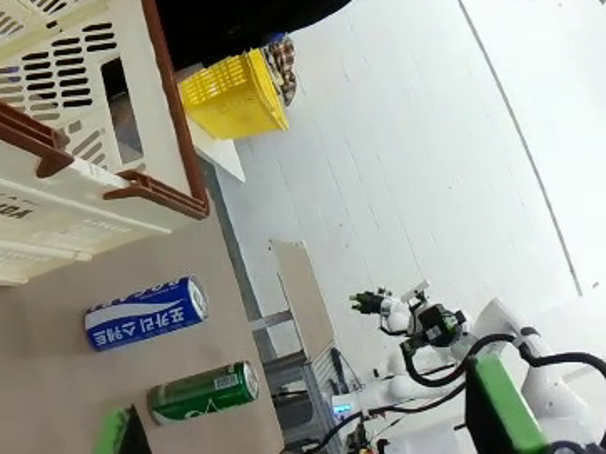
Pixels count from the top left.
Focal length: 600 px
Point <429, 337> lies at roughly 129 cm from the camera.
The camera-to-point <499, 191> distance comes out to 466 cm.
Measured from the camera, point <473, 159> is 476 cm away.
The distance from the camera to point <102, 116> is 53 cm.
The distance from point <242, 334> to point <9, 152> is 99 cm.
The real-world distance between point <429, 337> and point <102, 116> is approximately 96 cm.
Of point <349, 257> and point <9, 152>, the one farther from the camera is point <349, 257>.
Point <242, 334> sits 121 cm from the camera.
